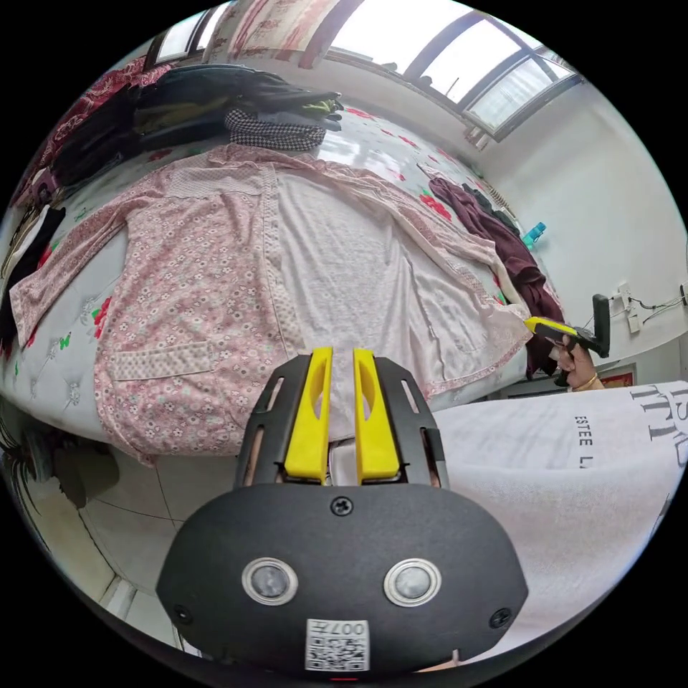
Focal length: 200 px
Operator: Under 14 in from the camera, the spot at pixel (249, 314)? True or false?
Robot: true
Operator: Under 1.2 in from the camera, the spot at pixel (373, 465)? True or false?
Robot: false
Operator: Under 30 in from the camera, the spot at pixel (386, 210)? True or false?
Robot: true
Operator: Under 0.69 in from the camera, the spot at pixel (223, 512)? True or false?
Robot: false
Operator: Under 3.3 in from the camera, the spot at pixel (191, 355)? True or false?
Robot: false
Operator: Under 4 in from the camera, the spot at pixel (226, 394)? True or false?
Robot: false
